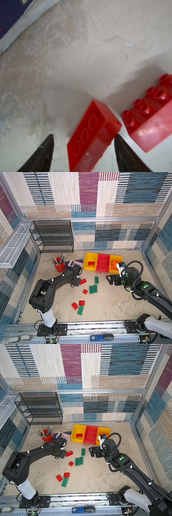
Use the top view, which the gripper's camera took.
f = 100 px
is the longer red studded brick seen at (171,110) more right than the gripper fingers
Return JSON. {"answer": true}
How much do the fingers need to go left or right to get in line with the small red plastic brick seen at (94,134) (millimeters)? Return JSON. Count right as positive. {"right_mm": 10}
